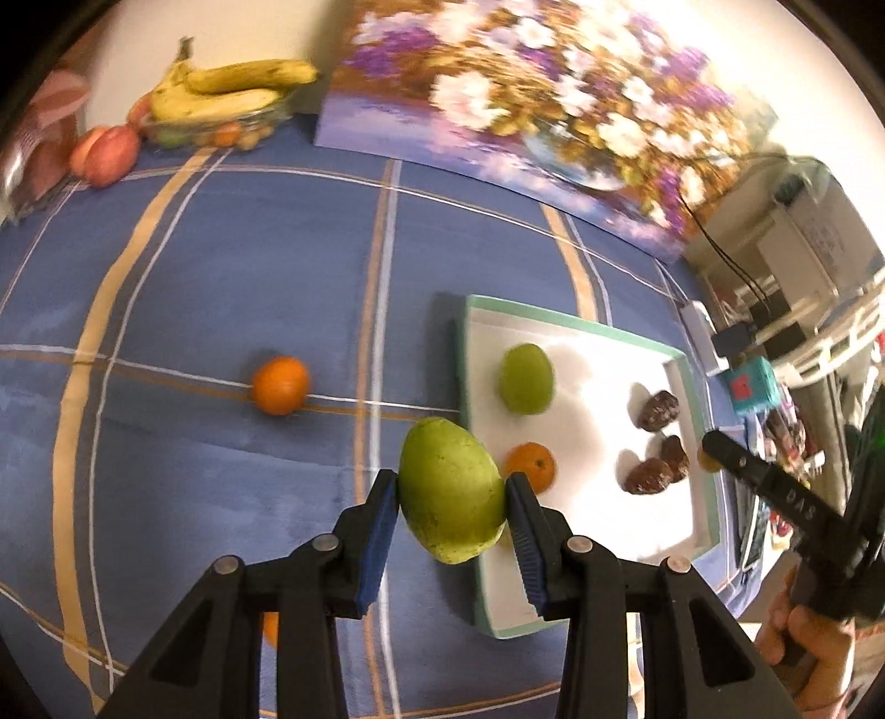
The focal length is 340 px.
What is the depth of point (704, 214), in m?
0.385
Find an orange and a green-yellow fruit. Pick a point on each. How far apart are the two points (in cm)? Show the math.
Orange: at (281, 385), depth ≈ 17.0 cm
Green-yellow fruit: at (453, 503), depth ≈ 10.2 cm
Offset across the image ≈ 10.0 cm
Depth offset = 17.0 − 10.2 = 6.8 cm
Total distance = √(offset across the image² + depth offset²) = √(10.0² + 6.8²) = 12.1 cm
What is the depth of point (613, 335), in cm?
30.0
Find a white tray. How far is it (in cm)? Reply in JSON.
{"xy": [607, 370], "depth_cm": 30.6}
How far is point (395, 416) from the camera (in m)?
0.217
